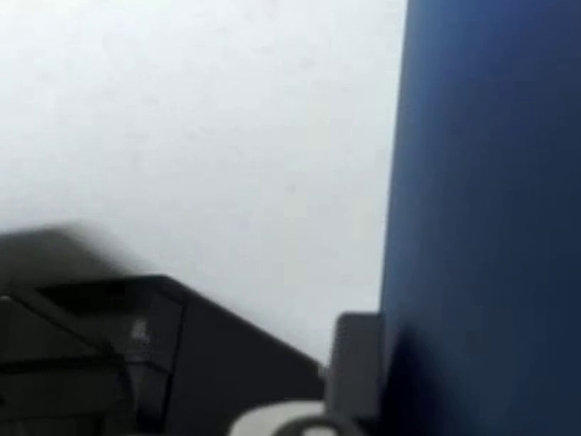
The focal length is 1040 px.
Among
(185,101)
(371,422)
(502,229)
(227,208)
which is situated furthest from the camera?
(227,208)

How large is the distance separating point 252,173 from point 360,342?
0.231m

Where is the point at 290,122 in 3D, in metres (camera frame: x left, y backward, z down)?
(0.000, -0.346, -0.031)

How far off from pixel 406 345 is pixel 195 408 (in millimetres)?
301

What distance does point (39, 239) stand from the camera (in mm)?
436

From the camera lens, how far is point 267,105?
0.340 m

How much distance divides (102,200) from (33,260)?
69mm

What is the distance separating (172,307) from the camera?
1.480ft

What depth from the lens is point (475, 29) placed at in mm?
175

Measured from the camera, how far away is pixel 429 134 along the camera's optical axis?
17.2cm

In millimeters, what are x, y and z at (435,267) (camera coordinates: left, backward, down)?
(-22, -157, 8)

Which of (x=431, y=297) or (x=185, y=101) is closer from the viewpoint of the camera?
(x=431, y=297)

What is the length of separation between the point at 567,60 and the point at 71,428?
13.61 inches

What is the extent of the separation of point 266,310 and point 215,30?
0.190 m

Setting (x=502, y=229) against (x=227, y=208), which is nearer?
(x=502, y=229)

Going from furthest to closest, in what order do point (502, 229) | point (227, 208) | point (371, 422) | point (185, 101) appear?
1. point (227, 208)
2. point (185, 101)
3. point (502, 229)
4. point (371, 422)

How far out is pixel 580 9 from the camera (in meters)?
0.169

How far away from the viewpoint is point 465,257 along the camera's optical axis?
0.154 meters

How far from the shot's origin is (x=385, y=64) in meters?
0.314

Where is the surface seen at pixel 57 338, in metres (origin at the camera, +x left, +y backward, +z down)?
(0.091, -0.422, 0.048)

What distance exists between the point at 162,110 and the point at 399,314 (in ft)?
0.666

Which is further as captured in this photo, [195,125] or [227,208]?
[227,208]

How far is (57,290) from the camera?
471 millimetres
